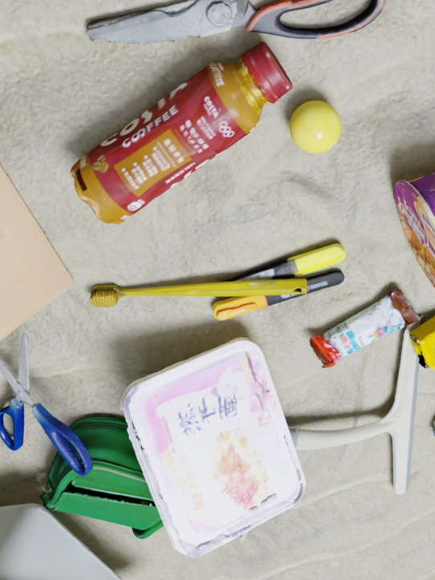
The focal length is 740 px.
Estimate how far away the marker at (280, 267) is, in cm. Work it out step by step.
Edges: (229, 281), (342, 245)
Actual size parallel to the image plane ≈ 10.5 cm
Size in the image = √((342 - 229)² + (281 - 245)²) = 119 px
Distance from the camera = focal length × actual size / size in the image = 740 × 10.5 / 119 = 65.3 cm
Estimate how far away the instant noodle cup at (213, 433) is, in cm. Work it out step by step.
Edges: (178, 362), (249, 531)
Actual size parallel to the image plane ≈ 17.0 cm
Size in the image = √((249 - 178)² + (531 - 362)²) = 183 px
Distance from the camera = focal length × actual size / size in the image = 740 × 17.0 / 183 = 68.7 cm
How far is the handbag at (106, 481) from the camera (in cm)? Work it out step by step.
Edges: (107, 413), (108, 522)
Actual size parallel to the image plane ≈ 10.9 cm
Size in the image = √((108 - 107)² + (522 - 413)²) = 109 px
Distance from the camera = focal length × actual size / size in the image = 740 × 10.9 / 109 = 74.0 cm
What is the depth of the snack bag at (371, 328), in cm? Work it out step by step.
Edges: (318, 356), (409, 303)
Actual size parallel to the image plane ≈ 10.0 cm
Size in the image = √((409 - 318)² + (356 - 303)²) = 105 px
Distance from the camera = focal length × actual size / size in the image = 740 × 10.0 / 105 = 70.5 cm
